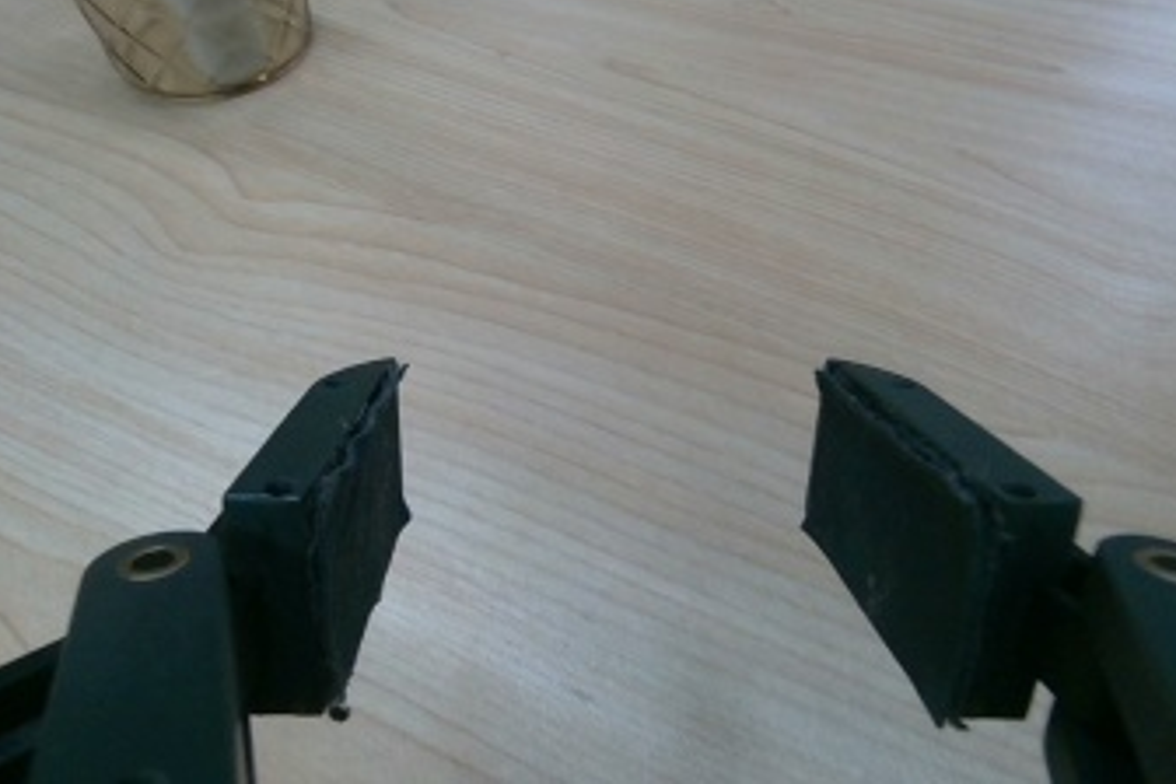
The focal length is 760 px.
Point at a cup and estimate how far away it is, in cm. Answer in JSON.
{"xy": [194, 8], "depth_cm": 23.4}
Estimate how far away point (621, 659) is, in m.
0.148
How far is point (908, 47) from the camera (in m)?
0.264
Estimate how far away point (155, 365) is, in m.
0.193
